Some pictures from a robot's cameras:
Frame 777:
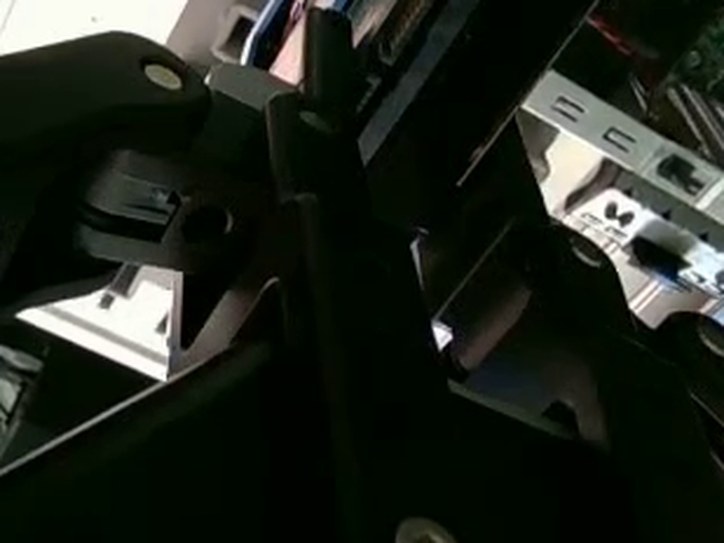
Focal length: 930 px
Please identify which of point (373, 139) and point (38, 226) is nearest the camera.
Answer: point (38, 226)
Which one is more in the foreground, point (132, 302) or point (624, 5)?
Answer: point (624, 5)
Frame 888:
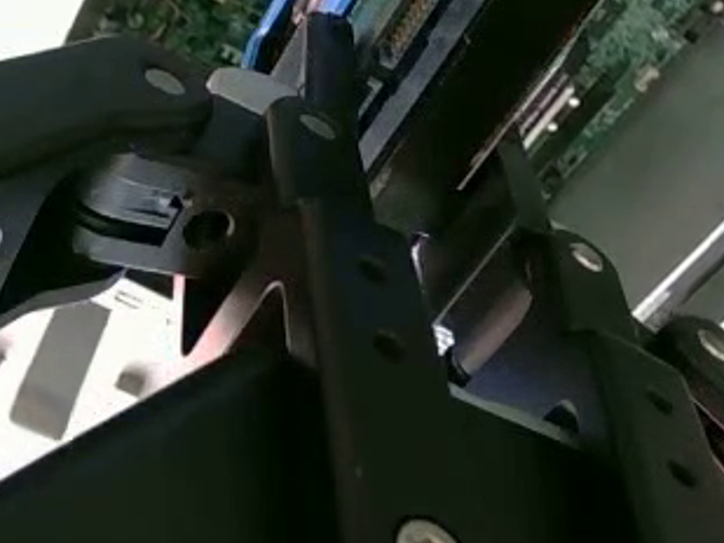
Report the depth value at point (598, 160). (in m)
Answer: 0.483 metres
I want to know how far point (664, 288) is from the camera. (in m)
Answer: 0.353 metres
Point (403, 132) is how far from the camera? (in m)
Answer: 0.138 metres
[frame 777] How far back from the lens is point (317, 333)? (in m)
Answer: 0.082 metres
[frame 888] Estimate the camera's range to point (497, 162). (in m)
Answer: 0.139 metres
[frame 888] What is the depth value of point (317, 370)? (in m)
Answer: 0.079 metres
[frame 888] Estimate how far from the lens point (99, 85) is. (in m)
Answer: 0.101 metres
